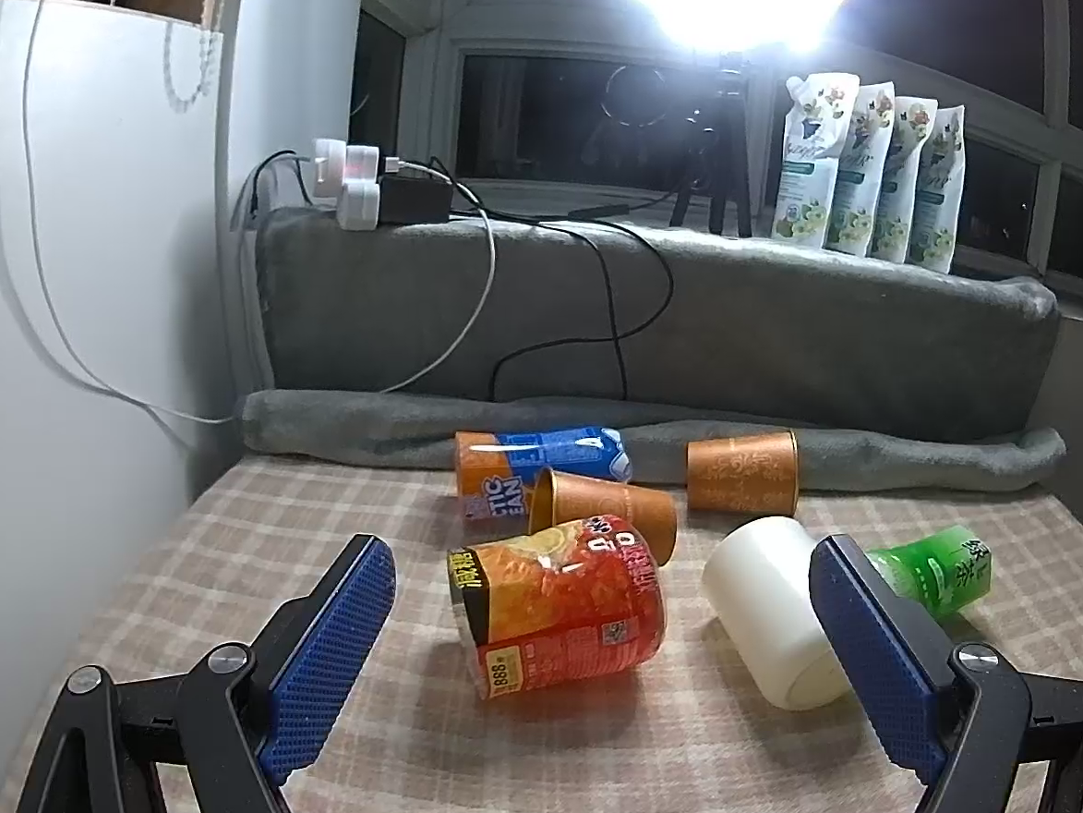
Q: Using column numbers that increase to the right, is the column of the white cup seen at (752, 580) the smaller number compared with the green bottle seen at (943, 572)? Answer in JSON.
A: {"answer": "yes"}
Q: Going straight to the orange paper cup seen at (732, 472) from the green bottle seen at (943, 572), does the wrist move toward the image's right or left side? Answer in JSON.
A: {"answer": "left"}
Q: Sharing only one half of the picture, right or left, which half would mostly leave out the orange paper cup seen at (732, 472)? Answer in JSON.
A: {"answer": "left"}
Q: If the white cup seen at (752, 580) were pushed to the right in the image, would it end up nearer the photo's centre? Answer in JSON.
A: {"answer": "no"}
